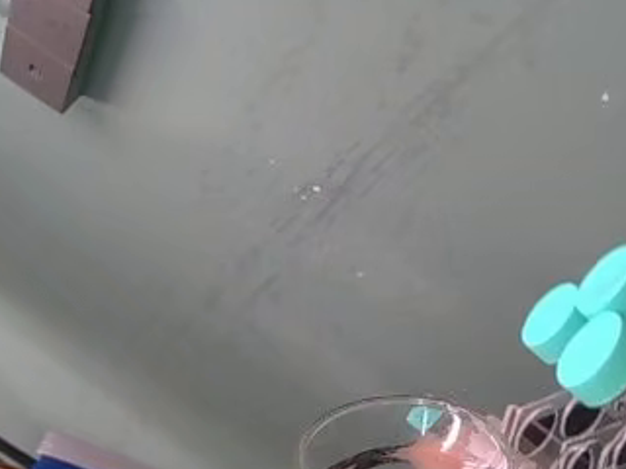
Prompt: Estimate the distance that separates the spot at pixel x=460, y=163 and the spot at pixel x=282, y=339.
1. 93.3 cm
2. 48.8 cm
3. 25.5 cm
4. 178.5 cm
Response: 2

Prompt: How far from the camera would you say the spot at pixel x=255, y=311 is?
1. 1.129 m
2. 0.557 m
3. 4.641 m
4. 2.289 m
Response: 1

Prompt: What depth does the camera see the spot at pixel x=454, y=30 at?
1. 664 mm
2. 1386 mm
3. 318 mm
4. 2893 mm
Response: 1

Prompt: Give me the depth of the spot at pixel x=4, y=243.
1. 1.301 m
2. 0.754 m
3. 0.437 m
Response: 1

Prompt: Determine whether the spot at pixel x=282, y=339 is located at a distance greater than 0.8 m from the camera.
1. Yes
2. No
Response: 1

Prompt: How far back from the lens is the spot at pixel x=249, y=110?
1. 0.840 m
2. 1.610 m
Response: 1

